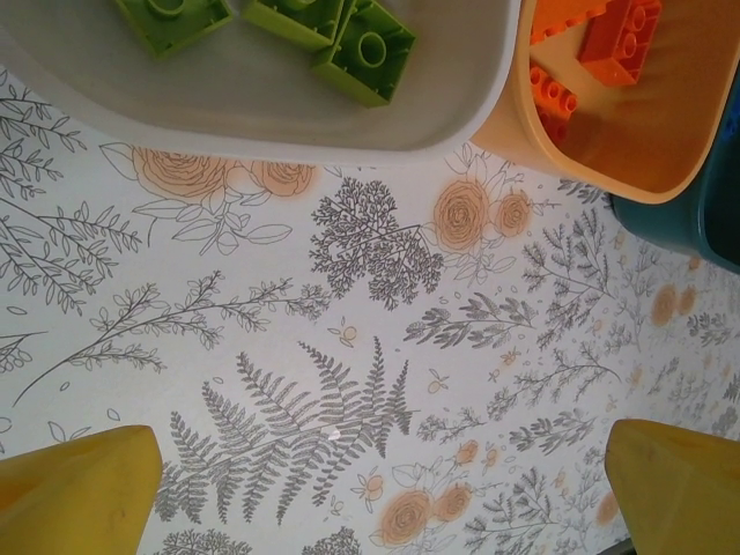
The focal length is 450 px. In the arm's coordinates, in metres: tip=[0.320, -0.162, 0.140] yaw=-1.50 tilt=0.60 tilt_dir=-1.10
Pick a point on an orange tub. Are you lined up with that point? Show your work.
Orange tub: pixel (638, 141)
Going straight down, the gripper lands at: (228, 303)
Gap right in the picture ~ 0.244 m
Gap up in the picture ~ 0.072 m
Picture right, in the arm's axes = (cos(yaw), sin(yaw)) = (cos(-1.50), sin(-1.50)) = (0.071, -0.997)
Picture up, in the arm's axes = (-sin(yaw), cos(yaw)) = (0.997, 0.071)
Move = gap right * picture right + gap up * picture up = 0.244 * (0.071, -0.997) + 0.072 * (0.997, 0.071) = (0.089, -0.238) m
Target = tip + move = (0.320, -0.162) + (0.089, -0.238) = (0.409, -0.400) m
Distance to move = sqrt(0.089**2 + (-0.238)**2) = 0.254 m
Lined up (within 0.02 m)? 0.254 >= 0.02, so no
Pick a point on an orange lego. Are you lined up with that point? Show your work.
Orange lego: pixel (618, 41)
Going straight down, the gripper lands at: (228, 303)
Gap right in the picture ~ 0.217 m
Gap up in the picture ~ 0.126 m
Picture right, in the arm's axes = (cos(yaw), sin(yaw)) = (cos(-1.50), sin(-1.50)) = (0.071, -0.997)
Picture up, in the arm's axes = (-sin(yaw), cos(yaw)) = (0.997, 0.071)
Move = gap right * picture right + gap up * picture up = 0.217 * (0.071, -0.997) + 0.126 * (0.997, 0.071) = (0.141, -0.207) m
Target = tip + move = (0.320, -0.162) + (0.141, -0.207) = (0.461, -0.369) m
Distance to move = sqrt(0.141**2 + (-0.207)**2) = 0.250 m
Lined up (within 0.02 m)? 0.250 >= 0.02, so no
